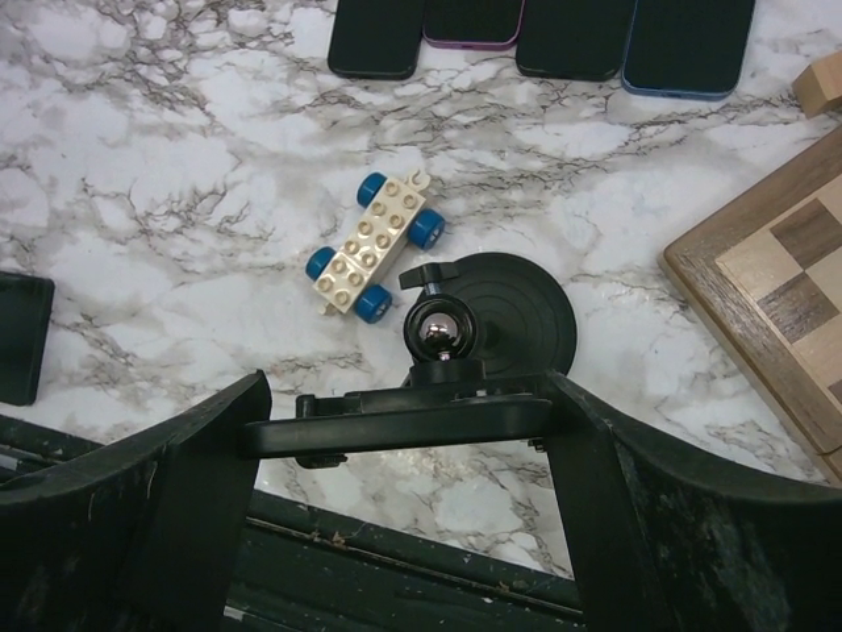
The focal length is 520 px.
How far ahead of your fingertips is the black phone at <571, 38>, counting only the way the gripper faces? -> About 28.7 cm.
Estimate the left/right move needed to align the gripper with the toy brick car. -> 1.1 cm to the left.
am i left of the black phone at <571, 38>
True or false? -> True.
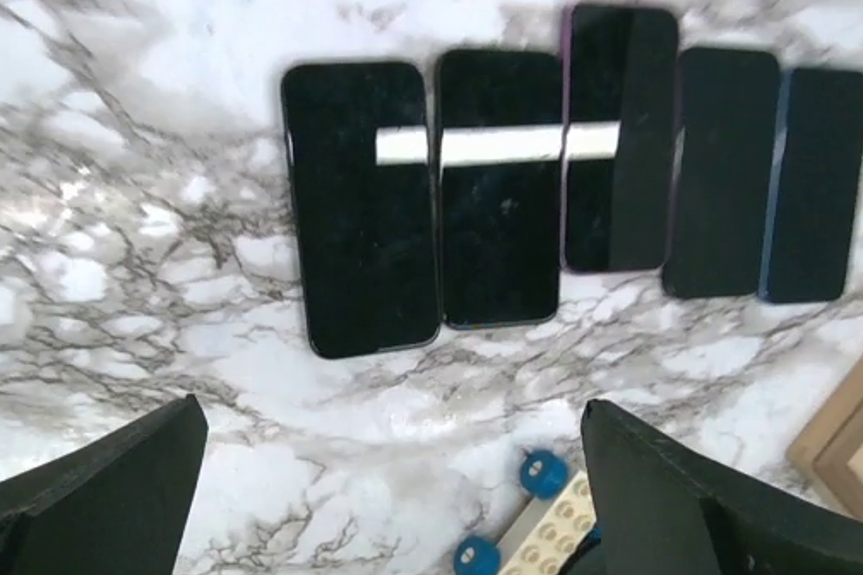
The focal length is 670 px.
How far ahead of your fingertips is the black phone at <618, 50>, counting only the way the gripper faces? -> About 26.7 cm.
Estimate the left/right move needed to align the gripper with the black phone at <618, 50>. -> 11.4 cm to the right.
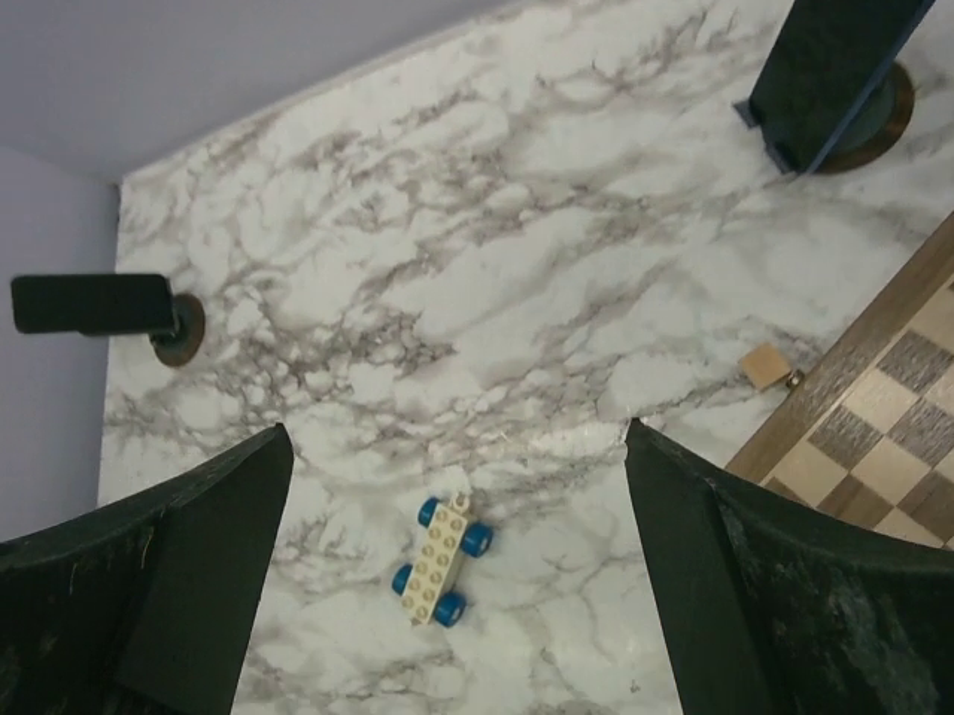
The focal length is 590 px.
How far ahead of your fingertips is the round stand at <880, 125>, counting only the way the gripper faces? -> About 29.3 cm.
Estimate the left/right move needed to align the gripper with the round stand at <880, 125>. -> 28.0 cm to the right.
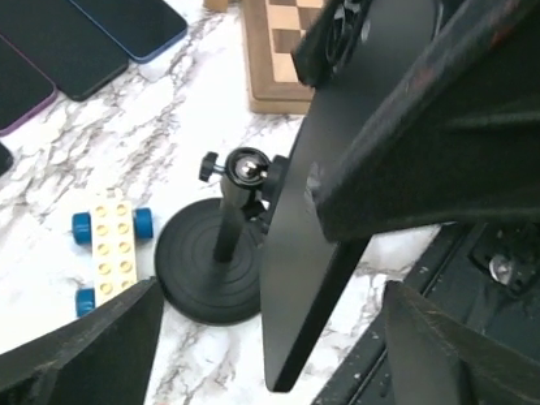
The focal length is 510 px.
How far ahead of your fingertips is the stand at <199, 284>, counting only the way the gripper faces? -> About 15.2 cm.
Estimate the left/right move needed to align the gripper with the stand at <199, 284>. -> 7.0 cm to the left.
